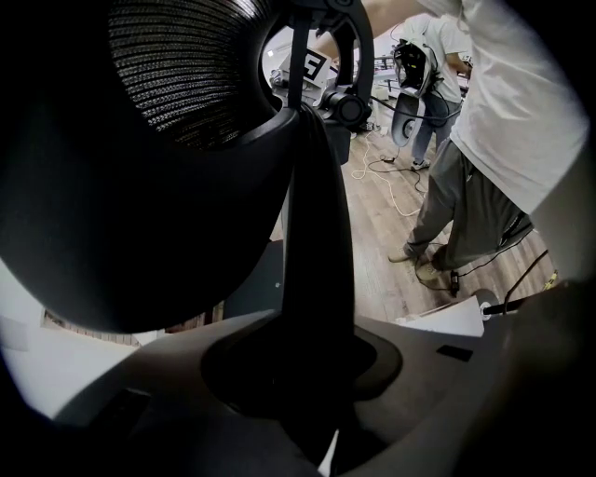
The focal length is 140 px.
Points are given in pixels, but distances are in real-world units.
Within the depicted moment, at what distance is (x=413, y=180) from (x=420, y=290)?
3.485 feet

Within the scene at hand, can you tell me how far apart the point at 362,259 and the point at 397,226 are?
15.87 inches

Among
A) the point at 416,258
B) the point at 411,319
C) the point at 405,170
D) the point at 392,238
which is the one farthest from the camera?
the point at 405,170

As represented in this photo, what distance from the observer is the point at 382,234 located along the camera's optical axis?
1.040 metres

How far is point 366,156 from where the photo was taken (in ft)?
5.064

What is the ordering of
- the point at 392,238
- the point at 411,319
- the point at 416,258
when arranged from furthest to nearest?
1. the point at 392,238
2. the point at 416,258
3. the point at 411,319

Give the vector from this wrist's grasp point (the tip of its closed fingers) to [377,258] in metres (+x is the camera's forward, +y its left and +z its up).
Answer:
(0.863, -0.580, -0.095)

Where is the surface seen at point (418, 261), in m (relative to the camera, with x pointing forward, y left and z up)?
(0.822, -0.852, -0.161)

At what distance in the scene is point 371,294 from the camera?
87.8 centimetres

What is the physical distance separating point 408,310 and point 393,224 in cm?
67.5

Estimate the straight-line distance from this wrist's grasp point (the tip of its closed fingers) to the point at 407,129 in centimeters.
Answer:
168.4

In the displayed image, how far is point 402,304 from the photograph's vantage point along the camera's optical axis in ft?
2.483

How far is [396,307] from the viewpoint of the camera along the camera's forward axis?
0.765 metres

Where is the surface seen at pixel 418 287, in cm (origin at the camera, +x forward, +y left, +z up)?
(75.4, -80.6, -32.9)

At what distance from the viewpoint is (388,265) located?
91.3cm

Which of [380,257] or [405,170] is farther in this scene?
[405,170]

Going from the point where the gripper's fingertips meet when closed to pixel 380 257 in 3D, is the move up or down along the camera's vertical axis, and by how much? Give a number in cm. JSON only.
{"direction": "down", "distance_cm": 8.8}

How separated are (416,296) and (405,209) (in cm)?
72.7

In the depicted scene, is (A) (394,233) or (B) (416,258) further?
(A) (394,233)

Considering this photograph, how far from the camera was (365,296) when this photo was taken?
0.887 meters

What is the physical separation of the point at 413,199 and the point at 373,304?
3.189ft

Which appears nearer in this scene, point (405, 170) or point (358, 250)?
point (358, 250)

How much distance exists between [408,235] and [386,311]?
1.982 ft

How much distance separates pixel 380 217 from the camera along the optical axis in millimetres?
1111

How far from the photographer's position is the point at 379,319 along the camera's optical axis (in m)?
0.780

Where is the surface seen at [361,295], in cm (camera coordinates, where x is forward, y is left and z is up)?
(90.2, -43.8, -40.2)
